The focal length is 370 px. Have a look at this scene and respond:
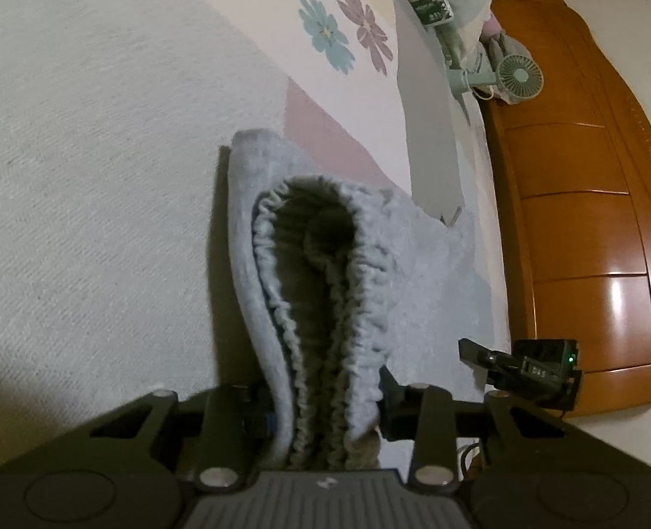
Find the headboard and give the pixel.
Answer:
(590, 226)

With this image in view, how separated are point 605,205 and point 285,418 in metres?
1.14

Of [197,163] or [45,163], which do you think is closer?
[45,163]

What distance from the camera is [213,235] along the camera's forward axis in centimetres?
12.6

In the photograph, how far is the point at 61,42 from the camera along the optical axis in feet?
0.25

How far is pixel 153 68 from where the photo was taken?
0.11 meters

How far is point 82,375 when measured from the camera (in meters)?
0.08

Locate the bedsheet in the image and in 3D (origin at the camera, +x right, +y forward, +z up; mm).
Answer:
[84, 197], at (-67, 86, 20)

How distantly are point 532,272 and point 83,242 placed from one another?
1.01 metres

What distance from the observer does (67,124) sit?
8.1cm

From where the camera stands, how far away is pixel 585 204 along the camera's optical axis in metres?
0.86

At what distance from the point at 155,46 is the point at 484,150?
3.250ft

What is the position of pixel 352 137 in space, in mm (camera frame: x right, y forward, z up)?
(18, 237, 85)

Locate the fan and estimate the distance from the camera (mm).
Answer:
(519, 77), 602 mm

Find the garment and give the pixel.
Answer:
[379,266]

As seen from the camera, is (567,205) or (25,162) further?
(567,205)

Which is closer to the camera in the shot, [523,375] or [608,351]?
[523,375]

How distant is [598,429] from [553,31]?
1477 millimetres

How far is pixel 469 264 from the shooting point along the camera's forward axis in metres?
0.36

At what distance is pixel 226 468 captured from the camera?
0.197 feet

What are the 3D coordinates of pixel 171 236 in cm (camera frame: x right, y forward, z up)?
(-5.0, 11.1, 1.0)
